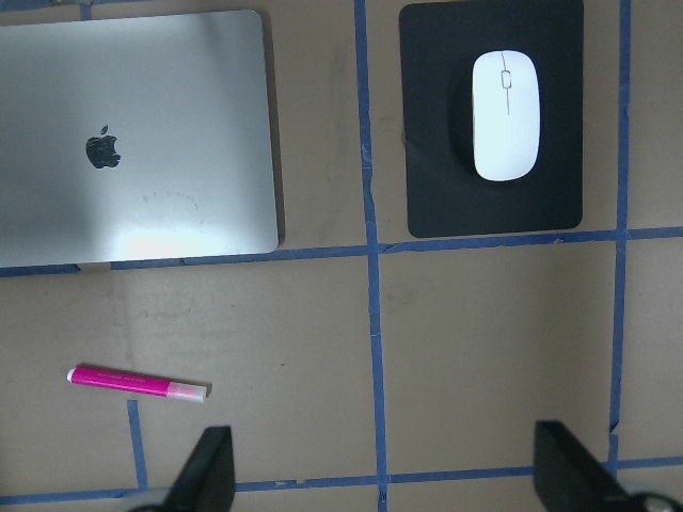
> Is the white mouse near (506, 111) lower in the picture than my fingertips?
no
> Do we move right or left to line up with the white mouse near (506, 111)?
right
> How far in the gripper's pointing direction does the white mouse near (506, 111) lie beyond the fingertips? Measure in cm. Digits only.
28.4
